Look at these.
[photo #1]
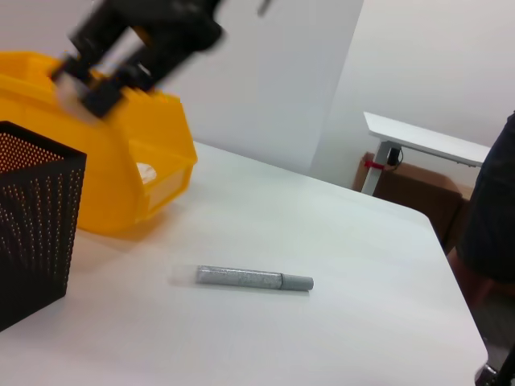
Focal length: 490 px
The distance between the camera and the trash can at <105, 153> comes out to 16.1 inches.
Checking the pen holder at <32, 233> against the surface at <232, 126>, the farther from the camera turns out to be the surface at <232, 126>.
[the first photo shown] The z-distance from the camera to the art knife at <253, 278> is 16.8 inches.
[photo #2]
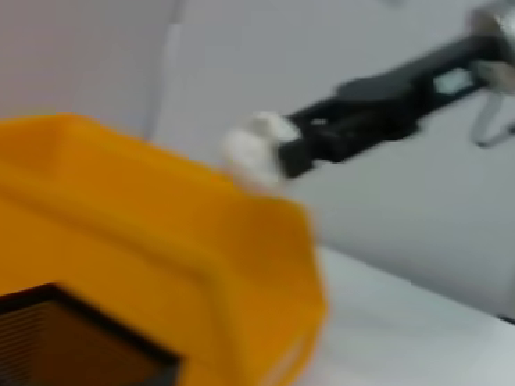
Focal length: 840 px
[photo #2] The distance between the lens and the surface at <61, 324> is 14.3 inches.
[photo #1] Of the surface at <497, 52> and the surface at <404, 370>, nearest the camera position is the surface at <404, 370>.
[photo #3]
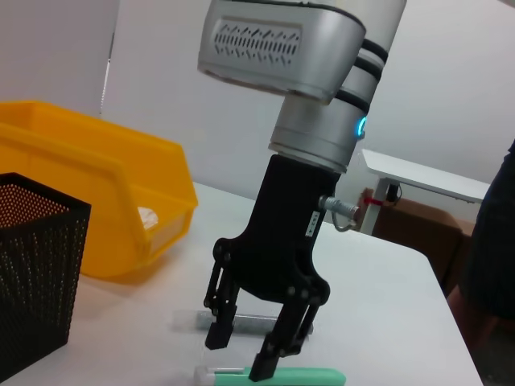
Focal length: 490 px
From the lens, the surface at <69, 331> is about 14.6 inches away.
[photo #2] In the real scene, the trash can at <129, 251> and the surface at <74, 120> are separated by 6.8 inches, point to point.
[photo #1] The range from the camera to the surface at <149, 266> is 16.6 inches.
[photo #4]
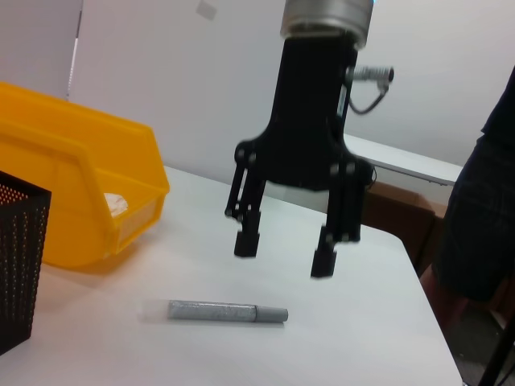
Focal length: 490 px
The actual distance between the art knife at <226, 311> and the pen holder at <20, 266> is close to 7.0 inches.
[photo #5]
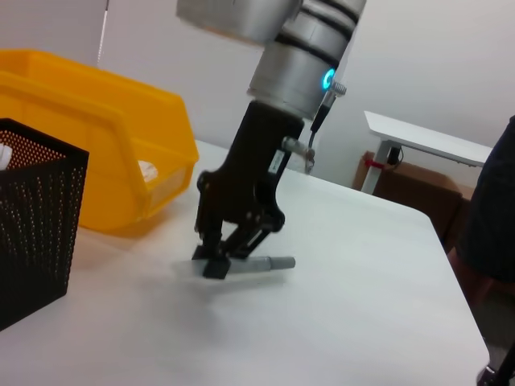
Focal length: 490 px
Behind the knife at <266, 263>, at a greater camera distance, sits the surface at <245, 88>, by 15.4 inches.
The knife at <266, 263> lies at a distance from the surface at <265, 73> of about 6.8 inches.
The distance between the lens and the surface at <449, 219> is 98.4 inches.
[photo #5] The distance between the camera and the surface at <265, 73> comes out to 13.3 inches.
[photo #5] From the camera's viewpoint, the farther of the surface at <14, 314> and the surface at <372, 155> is the surface at <372, 155>.
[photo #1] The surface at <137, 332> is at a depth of 13.3 inches.
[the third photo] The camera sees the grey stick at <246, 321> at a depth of 16.9 inches.
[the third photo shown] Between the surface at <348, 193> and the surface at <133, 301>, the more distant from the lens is the surface at <348, 193>.
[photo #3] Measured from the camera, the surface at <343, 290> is 22.5 inches away.
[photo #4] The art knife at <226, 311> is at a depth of 16.6 inches.
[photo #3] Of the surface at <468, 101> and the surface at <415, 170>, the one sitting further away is the surface at <468, 101>.
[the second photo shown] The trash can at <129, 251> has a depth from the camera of 17.1 inches.
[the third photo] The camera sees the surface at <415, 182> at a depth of 76.3 inches.
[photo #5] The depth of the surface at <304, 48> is 12.9 inches.
